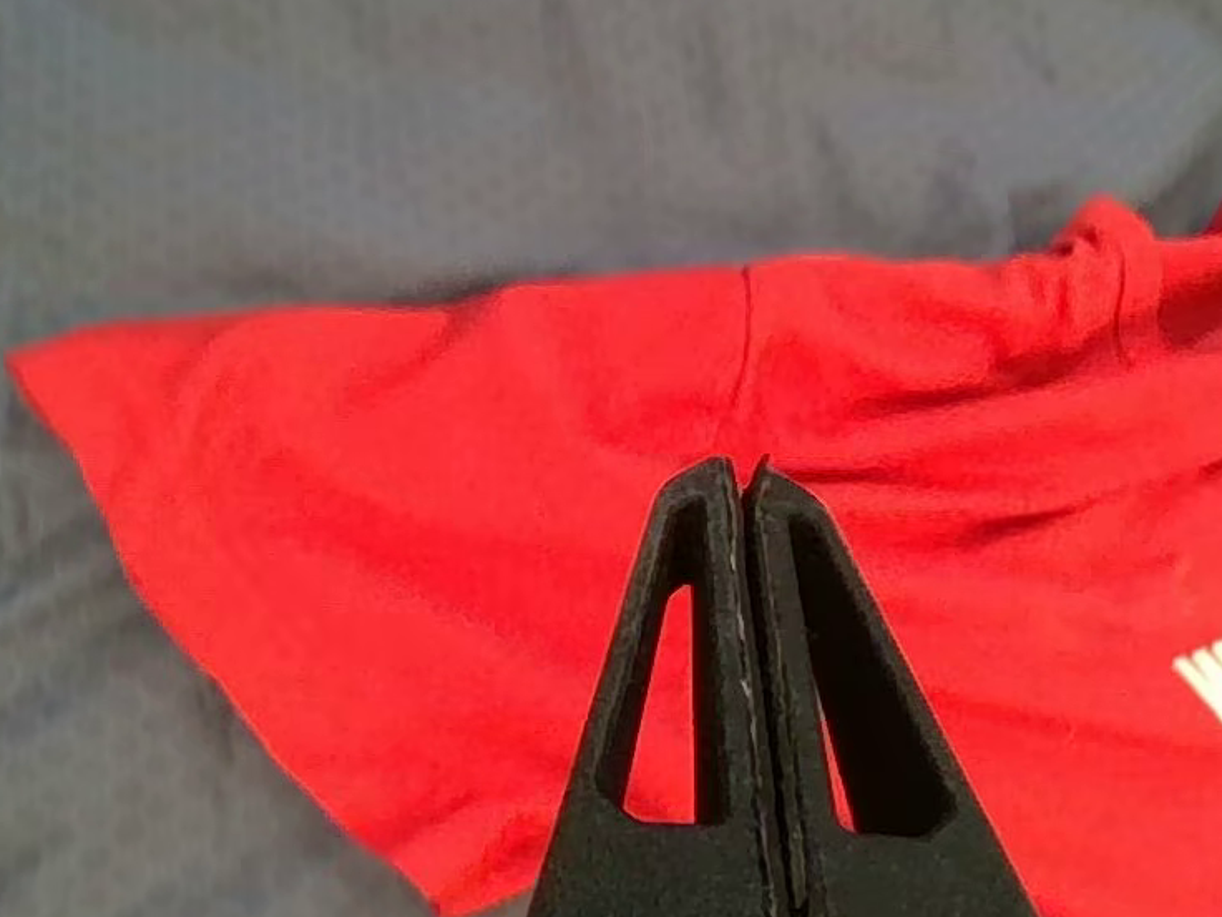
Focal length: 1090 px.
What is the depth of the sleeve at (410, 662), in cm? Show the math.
Actual size ≈ 13.1 cm
Endpoints: (376, 307), (433, 902)
Size in the image = √((433 - 376)² + (902 - 307)²) = 598 px
Distance from the camera = focal length · actual size / size in the image = 1090 · 13.1 / 598 = 23.9 cm
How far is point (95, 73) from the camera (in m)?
0.245
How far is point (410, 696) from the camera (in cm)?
23.1
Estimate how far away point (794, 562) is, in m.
0.107
